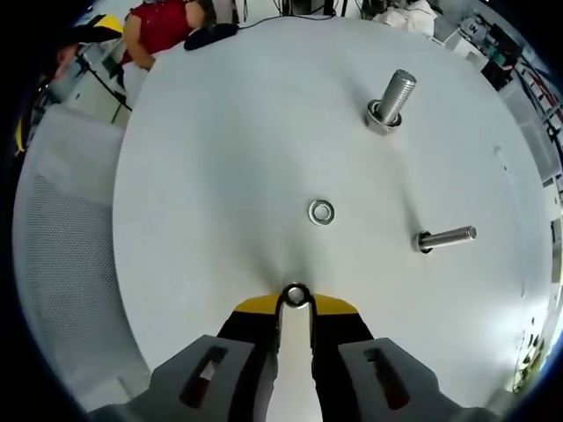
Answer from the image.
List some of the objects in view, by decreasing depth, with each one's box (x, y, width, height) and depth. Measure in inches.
- silver metal washer: [308, 200, 26, 26], 5.4 in
- large metal bolt: [282, 283, 30, 25], 4.9 in
- large metal bolt: [376, 69, 41, 56], 3.8 in

